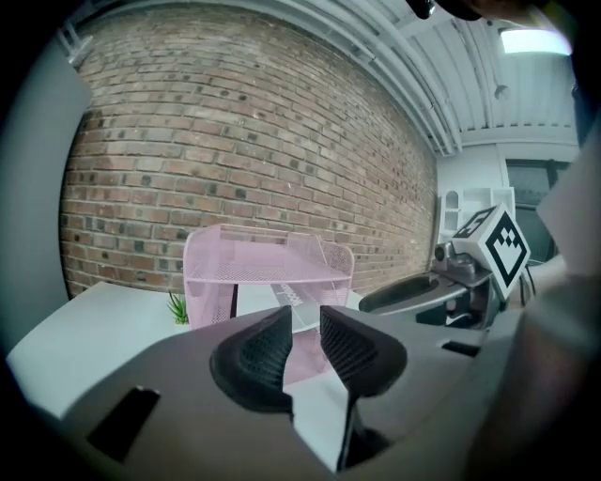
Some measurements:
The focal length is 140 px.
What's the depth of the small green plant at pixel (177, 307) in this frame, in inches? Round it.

I'd estimate 10 inches.

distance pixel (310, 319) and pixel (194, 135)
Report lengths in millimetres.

Around 656 millimetres, point to point.

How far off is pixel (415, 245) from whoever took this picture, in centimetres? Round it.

Close to 129 centimetres.

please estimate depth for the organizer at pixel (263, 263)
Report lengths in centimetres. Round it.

The depth is 23 centimetres.

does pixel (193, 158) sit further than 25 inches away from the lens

No

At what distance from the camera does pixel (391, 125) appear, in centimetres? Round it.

Pixel (391, 125) sits about 88 centimetres away.

